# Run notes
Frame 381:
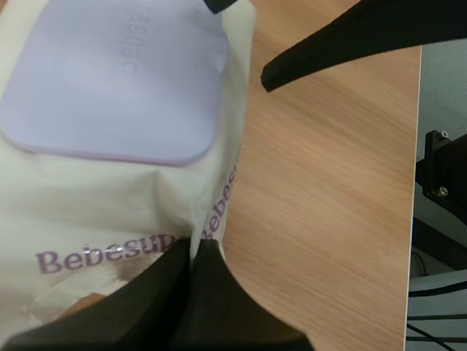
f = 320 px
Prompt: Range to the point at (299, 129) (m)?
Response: Roughly 0.254 m from the viewpoint.

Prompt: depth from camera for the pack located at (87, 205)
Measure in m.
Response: It's roughly 0.105 m from the lens.

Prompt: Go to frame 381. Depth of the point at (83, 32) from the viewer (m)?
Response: About 0.122 m.

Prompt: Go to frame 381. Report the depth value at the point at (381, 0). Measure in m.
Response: It's about 0.098 m away.

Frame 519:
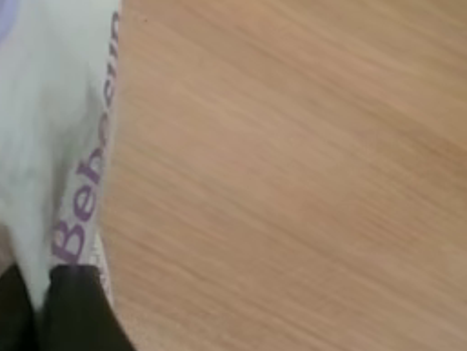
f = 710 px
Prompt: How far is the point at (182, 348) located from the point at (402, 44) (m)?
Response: Straight line: 0.144 m.

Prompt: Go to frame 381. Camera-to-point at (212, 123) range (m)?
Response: Its depth is about 0.122 m.

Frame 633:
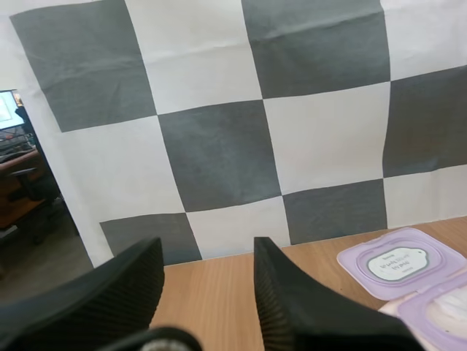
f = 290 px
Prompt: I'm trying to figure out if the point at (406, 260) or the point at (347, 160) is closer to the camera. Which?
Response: That would be the point at (406, 260).

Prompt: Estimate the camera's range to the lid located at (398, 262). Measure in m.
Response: The lid located at (398, 262) sits about 0.279 m away.

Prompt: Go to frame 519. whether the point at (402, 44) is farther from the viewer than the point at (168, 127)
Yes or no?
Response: yes

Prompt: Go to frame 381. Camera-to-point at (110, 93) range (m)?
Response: Roughly 0.112 m.

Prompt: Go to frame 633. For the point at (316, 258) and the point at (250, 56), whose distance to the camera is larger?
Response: The point at (316, 258) sits farther back.

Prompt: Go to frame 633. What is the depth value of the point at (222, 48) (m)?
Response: The camera is 0.353 m from the point at (222, 48).

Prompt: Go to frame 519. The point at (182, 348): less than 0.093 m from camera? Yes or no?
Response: no

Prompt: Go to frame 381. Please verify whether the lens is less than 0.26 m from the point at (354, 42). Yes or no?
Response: yes

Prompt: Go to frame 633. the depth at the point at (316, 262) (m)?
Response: Its depth is about 0.413 m.

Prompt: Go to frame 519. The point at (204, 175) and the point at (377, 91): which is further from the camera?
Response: The point at (377, 91) sits farther back.

